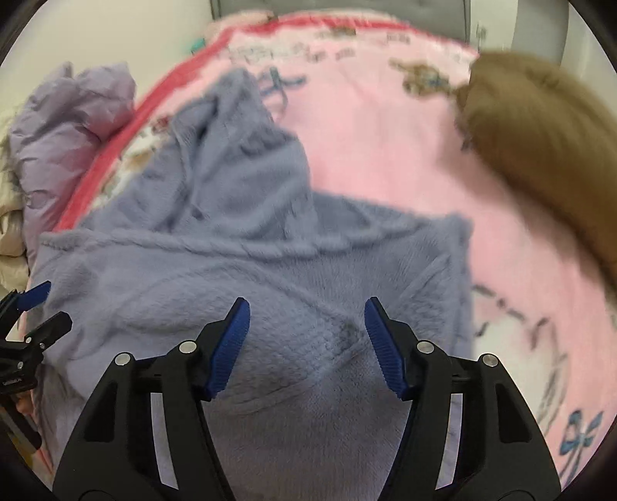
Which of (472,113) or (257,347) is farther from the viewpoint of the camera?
(472,113)

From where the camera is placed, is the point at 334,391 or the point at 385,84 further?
the point at 385,84

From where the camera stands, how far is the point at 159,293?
0.414 ft

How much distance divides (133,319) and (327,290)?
13.0 centimetres

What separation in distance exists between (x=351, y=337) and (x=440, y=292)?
0.200 ft

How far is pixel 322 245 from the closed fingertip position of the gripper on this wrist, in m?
0.048

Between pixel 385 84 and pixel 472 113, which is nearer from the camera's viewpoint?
pixel 472 113

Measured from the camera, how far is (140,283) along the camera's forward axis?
128mm

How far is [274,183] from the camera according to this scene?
0.624 feet

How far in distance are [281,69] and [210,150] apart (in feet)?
1.045

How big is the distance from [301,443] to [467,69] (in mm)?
808

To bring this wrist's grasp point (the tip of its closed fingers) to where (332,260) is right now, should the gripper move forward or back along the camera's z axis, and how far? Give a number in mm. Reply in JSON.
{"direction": "forward", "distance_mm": 25}

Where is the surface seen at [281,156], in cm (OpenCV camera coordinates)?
(-2.5, -8.1, 20.8)

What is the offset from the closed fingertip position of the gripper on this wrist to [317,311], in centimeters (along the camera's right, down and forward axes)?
(0.4, 0.4, 0.9)

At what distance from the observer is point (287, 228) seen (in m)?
0.177

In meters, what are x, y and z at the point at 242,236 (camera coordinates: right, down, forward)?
(-0.047, -0.006, 0.166)

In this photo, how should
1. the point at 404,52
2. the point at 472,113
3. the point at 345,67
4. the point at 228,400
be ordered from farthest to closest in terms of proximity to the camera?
the point at 404,52 > the point at 345,67 > the point at 472,113 > the point at 228,400

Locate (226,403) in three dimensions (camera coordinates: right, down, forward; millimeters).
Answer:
(-47, 92, 109)

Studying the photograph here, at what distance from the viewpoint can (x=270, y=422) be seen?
0.351 ft

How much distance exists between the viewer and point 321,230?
18.0cm

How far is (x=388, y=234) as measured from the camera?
0.158 m

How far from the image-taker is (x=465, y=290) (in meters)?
0.130

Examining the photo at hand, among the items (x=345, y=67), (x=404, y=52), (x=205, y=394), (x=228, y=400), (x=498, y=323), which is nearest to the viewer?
(x=205, y=394)

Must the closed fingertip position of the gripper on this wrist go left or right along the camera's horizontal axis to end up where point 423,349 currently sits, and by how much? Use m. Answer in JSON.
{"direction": "right", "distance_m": 0.039}

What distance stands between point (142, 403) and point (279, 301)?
0.320 feet

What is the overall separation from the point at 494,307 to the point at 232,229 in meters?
0.218

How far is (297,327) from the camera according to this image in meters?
0.132
